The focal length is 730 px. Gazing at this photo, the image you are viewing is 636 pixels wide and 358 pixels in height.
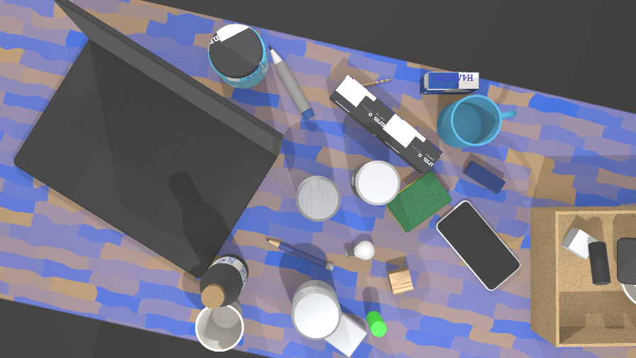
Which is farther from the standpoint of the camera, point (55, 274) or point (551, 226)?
point (55, 274)

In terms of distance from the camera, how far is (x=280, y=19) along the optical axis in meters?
1.95

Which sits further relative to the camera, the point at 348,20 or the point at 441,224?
the point at 348,20

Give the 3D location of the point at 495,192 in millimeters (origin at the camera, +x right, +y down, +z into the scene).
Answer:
(285, 21, 1178)

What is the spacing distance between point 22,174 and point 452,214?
2.285 ft

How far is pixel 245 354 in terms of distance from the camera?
1955mm

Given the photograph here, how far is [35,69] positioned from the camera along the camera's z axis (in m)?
1.18

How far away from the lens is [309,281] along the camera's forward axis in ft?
3.86

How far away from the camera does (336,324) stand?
3.548 ft

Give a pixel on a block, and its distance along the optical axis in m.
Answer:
(484,177), 1.173 m

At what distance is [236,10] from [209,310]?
1035 millimetres

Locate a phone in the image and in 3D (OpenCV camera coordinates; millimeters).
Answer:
[478,245], at (259, 108, 1187)

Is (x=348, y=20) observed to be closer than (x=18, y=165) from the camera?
No

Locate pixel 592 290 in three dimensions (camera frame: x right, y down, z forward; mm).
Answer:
(448, 183, 1197)

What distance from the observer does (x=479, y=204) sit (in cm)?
119.4

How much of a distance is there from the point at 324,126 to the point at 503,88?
29.9 centimetres

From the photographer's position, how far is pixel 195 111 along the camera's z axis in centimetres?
117.1

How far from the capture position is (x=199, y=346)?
1.95 meters

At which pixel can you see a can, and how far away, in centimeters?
[375, 182], 106.8 centimeters

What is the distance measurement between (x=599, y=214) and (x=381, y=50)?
903 millimetres
